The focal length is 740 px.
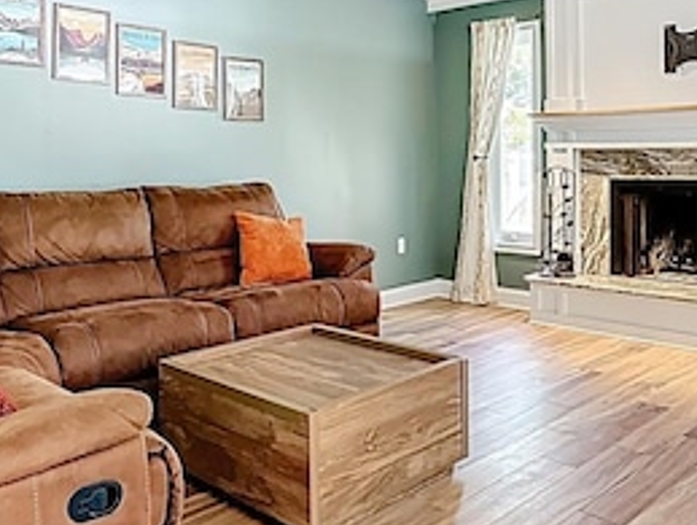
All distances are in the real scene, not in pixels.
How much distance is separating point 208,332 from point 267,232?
959 millimetres

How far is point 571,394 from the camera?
392 cm

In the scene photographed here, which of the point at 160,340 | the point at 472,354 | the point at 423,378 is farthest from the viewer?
the point at 472,354

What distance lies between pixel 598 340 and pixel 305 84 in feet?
8.78

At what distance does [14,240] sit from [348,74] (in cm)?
304

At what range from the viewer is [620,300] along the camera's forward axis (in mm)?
5157

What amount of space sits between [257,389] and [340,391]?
29 centimetres

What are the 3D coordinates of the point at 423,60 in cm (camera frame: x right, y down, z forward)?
(63, -176, 632)

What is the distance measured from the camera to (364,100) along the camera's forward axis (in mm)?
5812

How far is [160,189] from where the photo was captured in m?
4.17

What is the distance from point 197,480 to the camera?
2.77m

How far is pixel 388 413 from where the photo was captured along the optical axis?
257cm

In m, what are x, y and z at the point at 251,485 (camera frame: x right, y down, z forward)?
(-0.34, 0.73, 2.52)

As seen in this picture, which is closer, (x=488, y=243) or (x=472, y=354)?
(x=472, y=354)

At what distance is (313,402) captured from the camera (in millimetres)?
2433

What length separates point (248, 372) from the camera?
2.76 m

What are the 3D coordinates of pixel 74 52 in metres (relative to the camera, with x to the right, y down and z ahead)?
(-1.56, -1.19, 3.98)

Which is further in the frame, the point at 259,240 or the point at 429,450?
the point at 259,240

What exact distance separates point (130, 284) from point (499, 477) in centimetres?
201

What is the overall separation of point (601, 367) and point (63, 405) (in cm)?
349

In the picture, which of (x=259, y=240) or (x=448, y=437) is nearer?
(x=448, y=437)

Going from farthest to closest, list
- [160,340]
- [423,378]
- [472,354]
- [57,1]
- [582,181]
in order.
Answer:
[582,181]
[472,354]
[57,1]
[160,340]
[423,378]

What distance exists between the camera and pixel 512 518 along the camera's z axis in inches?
102
